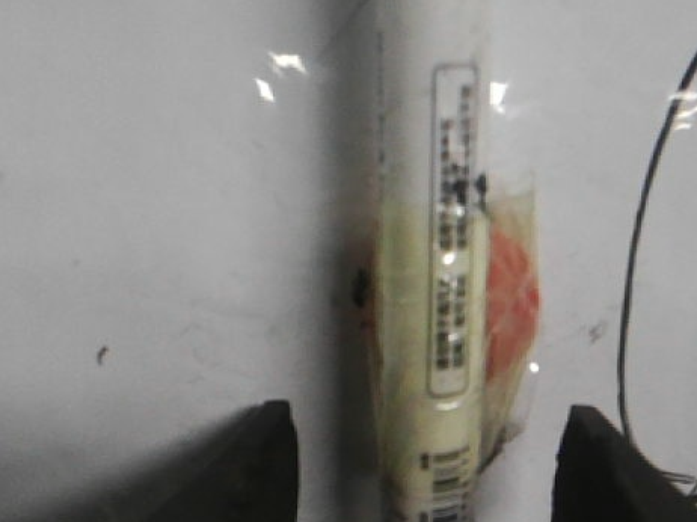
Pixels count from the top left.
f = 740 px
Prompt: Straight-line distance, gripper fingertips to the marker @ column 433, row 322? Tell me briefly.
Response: roughly 1.2 inches

